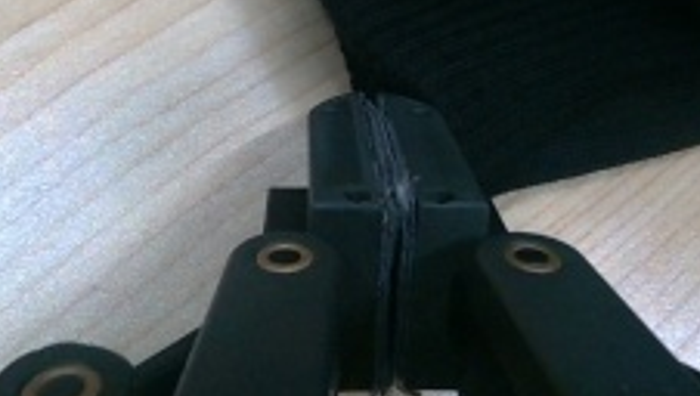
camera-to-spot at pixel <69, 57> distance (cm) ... 11
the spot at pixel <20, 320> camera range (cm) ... 10
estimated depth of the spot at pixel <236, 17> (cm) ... 12
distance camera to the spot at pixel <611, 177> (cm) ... 12
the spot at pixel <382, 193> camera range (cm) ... 7
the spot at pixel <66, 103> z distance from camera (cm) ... 11
